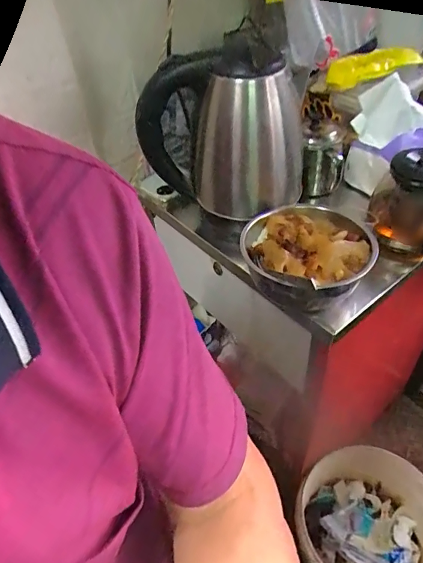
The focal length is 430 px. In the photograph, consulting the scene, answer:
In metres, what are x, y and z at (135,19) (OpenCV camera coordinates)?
(-0.120, -0.415, 0.677)

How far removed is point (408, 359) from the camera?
3.500 ft

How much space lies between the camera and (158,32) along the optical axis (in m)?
0.652

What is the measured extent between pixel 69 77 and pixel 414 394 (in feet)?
3.496

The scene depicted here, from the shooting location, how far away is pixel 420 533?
0.856m

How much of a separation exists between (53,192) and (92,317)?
2.54 inches

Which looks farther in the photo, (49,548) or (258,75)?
(258,75)

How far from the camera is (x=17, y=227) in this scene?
199 millimetres

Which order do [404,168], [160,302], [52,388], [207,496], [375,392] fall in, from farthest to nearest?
[375,392]
[404,168]
[207,496]
[160,302]
[52,388]

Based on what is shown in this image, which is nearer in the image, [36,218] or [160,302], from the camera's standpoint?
[36,218]

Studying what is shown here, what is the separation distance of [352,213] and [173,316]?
0.420 m

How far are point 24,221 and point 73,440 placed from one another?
0.110 m

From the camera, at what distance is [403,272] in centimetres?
58.1

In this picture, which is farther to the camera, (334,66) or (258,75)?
(334,66)

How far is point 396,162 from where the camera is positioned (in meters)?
0.560

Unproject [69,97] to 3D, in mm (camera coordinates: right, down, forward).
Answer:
(-207, -270, 627)

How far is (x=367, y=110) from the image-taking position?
0.659 metres

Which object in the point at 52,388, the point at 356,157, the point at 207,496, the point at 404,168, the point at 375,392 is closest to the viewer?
the point at 52,388

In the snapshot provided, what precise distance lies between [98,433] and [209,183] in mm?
445

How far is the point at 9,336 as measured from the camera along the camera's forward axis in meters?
0.184

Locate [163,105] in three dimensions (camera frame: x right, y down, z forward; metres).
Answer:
(-0.070, -0.259, 0.630)

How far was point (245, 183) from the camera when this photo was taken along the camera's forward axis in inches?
23.03

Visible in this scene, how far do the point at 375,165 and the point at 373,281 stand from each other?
0.605 ft
